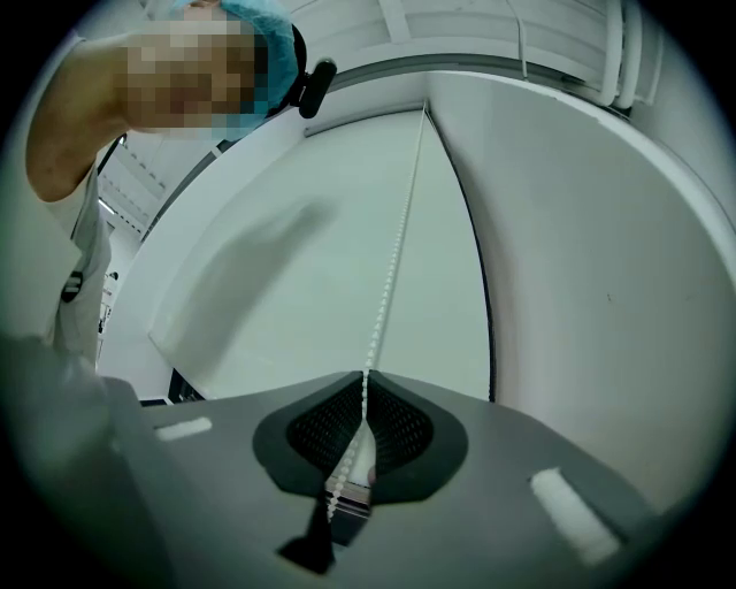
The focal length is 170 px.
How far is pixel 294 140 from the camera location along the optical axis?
2.417 feet

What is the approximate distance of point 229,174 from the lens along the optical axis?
0.477 metres

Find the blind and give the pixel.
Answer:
[322,266]

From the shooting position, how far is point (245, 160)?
1.718 ft

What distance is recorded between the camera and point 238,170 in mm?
511
